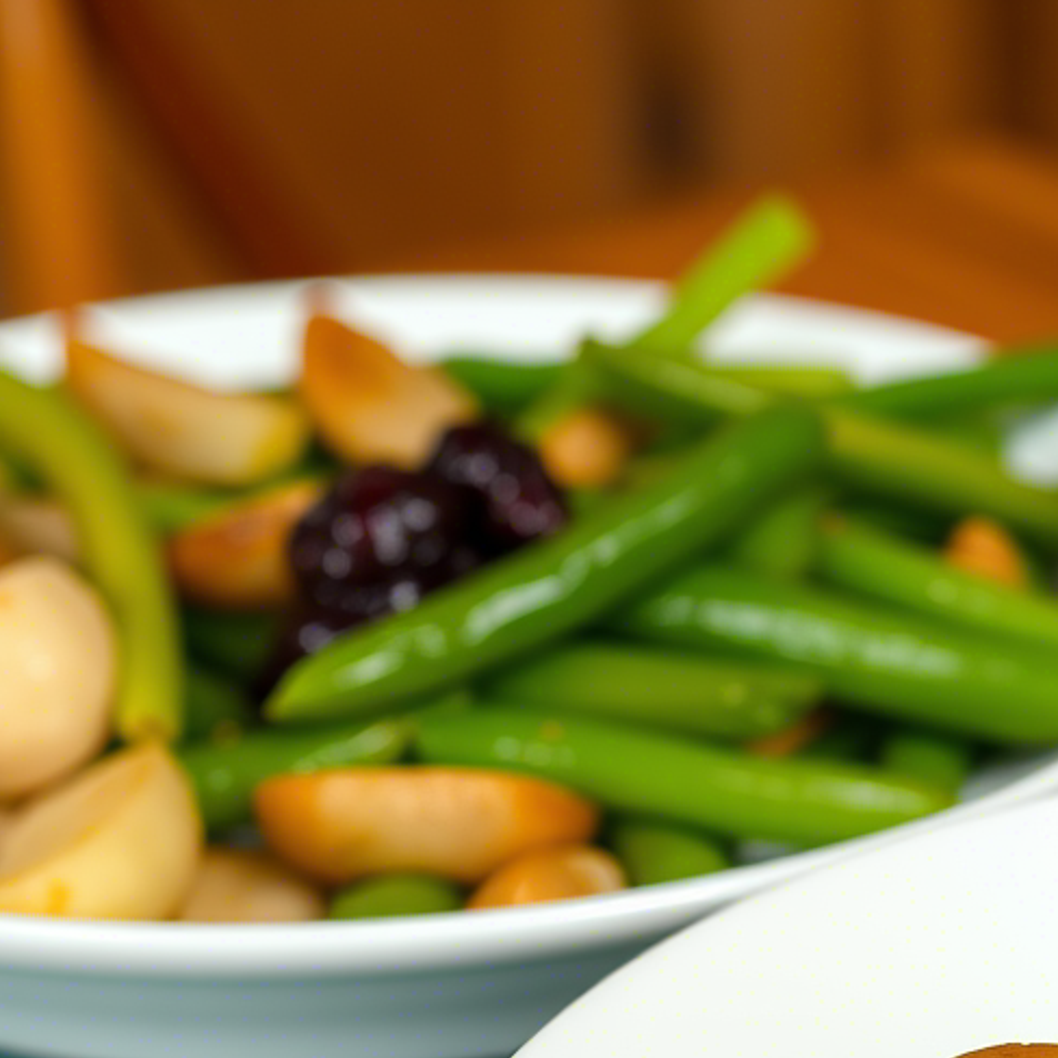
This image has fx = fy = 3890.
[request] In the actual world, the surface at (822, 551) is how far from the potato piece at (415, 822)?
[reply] 8.4 cm.
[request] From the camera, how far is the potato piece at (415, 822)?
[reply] 45.4 cm.
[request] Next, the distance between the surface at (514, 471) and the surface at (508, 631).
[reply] 2.9 cm.
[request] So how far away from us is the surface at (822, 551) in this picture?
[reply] 51.3 cm.
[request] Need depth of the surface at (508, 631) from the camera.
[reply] 47.7 cm.
